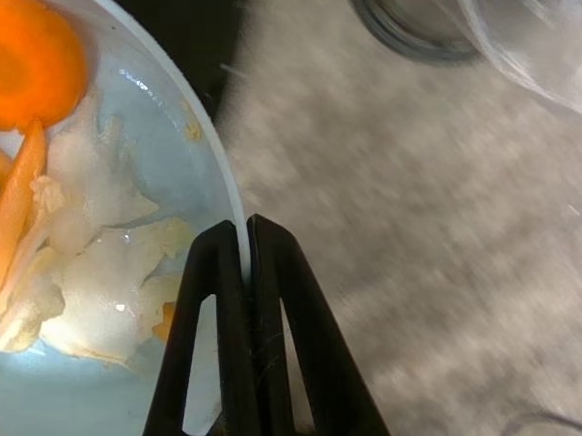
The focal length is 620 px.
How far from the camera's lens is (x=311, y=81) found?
2.363 feet

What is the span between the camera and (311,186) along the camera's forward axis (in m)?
0.738

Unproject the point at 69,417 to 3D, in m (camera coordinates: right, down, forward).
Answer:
(-0.058, 0.053, 0.154)

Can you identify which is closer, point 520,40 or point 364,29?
point 520,40

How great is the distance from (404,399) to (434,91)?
1.223ft

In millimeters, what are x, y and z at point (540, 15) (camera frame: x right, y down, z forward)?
(154, -125, 428)

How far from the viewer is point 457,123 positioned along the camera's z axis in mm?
741

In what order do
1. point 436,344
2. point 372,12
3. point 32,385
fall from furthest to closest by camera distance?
point 436,344, point 372,12, point 32,385

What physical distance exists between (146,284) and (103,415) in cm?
3.8

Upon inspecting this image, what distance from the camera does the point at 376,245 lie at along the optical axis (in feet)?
2.480

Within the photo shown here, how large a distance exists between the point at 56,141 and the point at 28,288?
3.7cm

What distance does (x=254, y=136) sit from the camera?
725mm

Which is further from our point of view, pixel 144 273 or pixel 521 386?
pixel 521 386

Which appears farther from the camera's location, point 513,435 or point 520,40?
point 513,435

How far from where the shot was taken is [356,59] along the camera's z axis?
72.0cm

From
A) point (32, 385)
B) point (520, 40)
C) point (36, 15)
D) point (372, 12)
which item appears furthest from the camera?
point (372, 12)

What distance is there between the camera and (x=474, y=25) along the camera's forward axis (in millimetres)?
434

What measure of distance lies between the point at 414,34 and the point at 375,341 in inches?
13.99

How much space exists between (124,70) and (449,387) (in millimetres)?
730

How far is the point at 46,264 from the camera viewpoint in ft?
0.475

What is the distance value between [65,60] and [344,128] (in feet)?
1.977

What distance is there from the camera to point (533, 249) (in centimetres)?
77.5

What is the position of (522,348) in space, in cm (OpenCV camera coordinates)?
(27.9, 16.2, 79.6)
